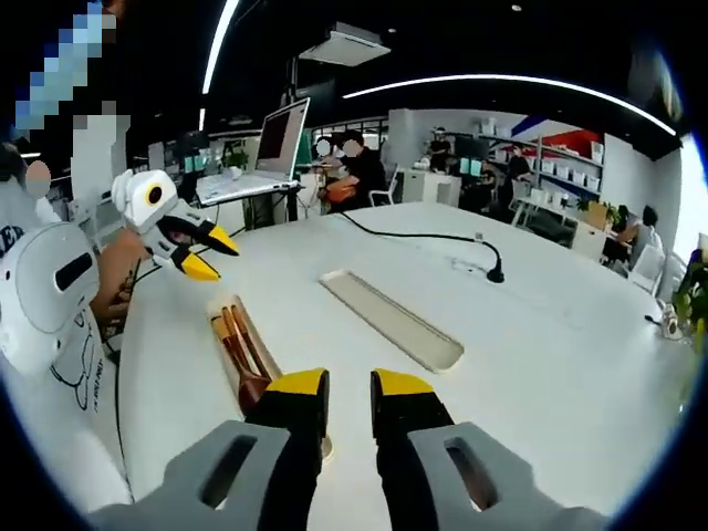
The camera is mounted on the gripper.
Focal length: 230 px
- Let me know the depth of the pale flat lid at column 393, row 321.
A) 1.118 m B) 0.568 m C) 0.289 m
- C) 0.289 m
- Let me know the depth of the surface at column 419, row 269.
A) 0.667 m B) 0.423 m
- B) 0.423 m
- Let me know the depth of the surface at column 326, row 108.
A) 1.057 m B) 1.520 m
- B) 1.520 m
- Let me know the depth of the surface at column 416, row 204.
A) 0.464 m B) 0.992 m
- B) 0.992 m
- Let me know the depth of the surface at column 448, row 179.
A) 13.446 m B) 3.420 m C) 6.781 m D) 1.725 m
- B) 3.420 m
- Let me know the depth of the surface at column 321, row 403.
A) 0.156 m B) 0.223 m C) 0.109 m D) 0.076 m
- D) 0.076 m
